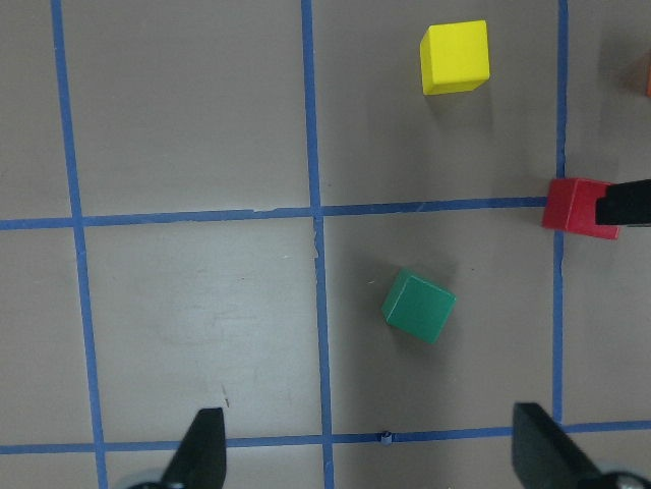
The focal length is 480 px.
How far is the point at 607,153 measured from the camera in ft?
1.50

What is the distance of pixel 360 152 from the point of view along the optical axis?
47.0 centimetres

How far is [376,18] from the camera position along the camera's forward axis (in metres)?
0.45

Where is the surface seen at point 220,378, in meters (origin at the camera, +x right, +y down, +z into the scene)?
(-0.121, 0.144, 0.509)

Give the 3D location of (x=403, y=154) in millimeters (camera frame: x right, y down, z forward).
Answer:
(68, -87, 469)

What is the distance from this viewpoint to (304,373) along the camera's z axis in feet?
1.66

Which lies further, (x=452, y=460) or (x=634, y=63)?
(x=452, y=460)

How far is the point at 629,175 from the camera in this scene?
464mm

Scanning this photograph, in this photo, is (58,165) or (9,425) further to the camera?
(9,425)

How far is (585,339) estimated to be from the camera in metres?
0.49

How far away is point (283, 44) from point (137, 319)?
12.39 inches

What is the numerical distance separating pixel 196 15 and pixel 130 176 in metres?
0.17

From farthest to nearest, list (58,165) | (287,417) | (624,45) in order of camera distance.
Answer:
(287,417) → (58,165) → (624,45)

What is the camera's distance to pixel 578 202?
1.431 ft

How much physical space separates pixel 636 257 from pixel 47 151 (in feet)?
1.96

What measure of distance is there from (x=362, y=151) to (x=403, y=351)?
21.3cm

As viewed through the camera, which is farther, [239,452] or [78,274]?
[239,452]

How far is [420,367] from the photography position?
19.88 inches

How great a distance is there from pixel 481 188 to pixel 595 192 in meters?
0.10

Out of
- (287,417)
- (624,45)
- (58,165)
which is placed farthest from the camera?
(287,417)

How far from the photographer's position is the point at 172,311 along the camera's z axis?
0.50 meters

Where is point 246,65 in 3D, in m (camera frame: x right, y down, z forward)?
(-0.083, -0.170, 0.456)

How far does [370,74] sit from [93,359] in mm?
411
